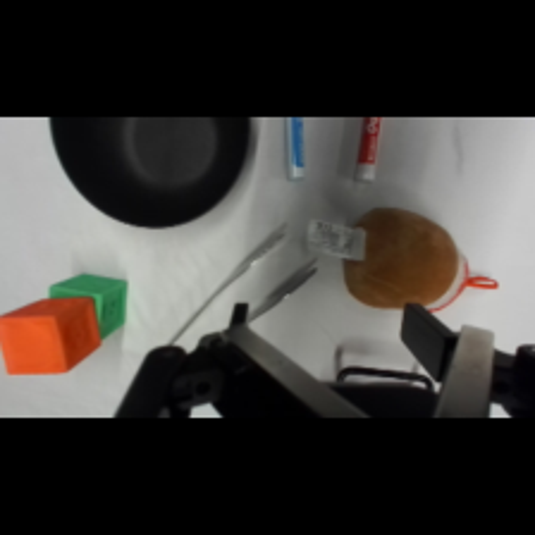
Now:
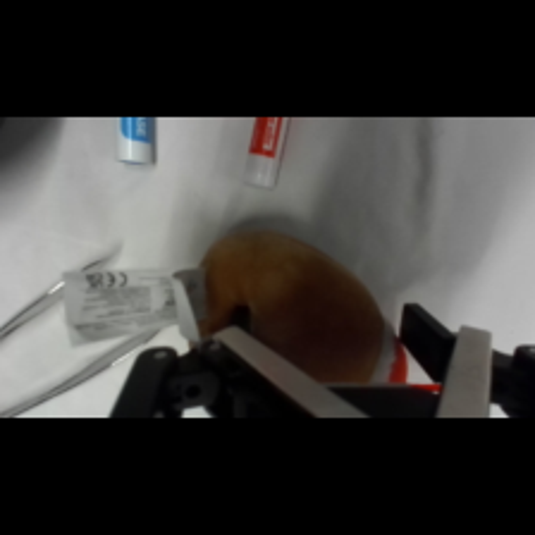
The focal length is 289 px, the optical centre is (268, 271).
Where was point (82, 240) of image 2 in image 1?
[265, 225]
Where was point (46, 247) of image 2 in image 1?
[245, 232]
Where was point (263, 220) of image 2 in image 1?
[367, 200]
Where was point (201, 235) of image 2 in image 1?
[332, 213]
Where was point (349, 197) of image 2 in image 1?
[416, 179]
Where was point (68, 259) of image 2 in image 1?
[257, 237]
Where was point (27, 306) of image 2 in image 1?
[235, 268]
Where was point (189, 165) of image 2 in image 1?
[323, 175]
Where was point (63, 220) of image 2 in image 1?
[254, 216]
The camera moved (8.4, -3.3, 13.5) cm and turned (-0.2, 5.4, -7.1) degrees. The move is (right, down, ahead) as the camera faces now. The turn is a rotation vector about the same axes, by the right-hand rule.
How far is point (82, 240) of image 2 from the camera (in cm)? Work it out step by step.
In image 1: (265, 225)
Lens distortion: small
Corrected for the turn = (265, 225) rotated by (0.2, -5.4, 7.1) degrees = (244, 222)
Disparity in x = 244 − 82 = 162 px
Pixels from centre = 244 − 268 = -24 px
Depth = (focal length × move right − pixels from centre × move ahead) / disparity = (289 × 8.4 − (-24) × 13.5) / 162 = (2427.6 − (-324)) / 162 = 2751.6 / 162 = 17.0 cm
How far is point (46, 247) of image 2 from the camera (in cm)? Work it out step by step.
In image 1: (245, 232)
Lens distortion: small
Corrected for the turn = (245, 232) rotated by (0.2, -5.4, 7.1) degrees = (223, 226)
Disparity in x = 223 − 46 = 177 px
Pixels from centre = 223 − 268 = -45 px
Depth = (focal length × move right − pixels from centre × move ahead) / disparity = (289 × 8.4 − (-45) × 13.5) / 177 = (2427.6 − (-607.5)) / 177 = 3035.1 / 177 = 17.1 cm
